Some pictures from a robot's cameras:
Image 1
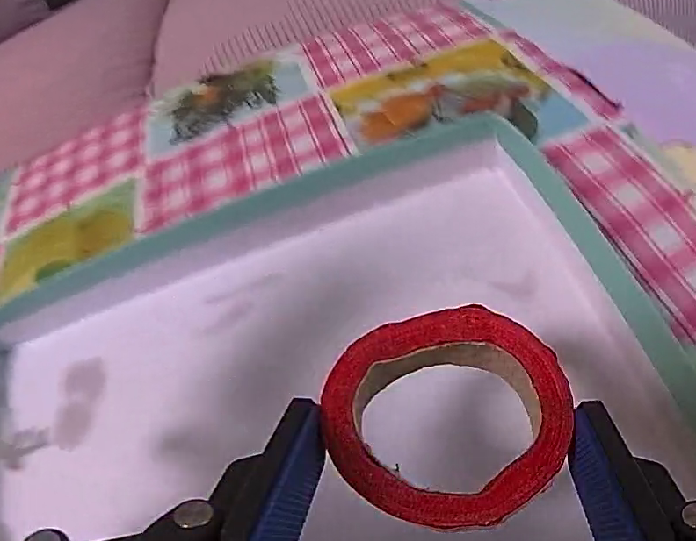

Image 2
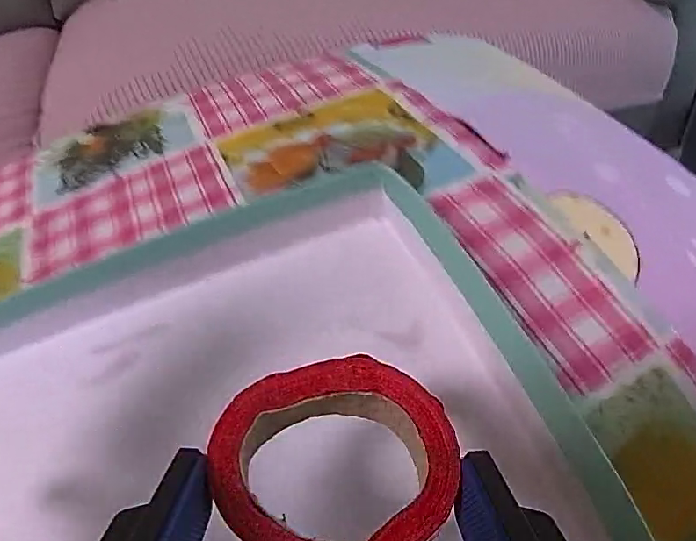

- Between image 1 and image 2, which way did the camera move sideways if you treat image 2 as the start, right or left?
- left
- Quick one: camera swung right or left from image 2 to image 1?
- left
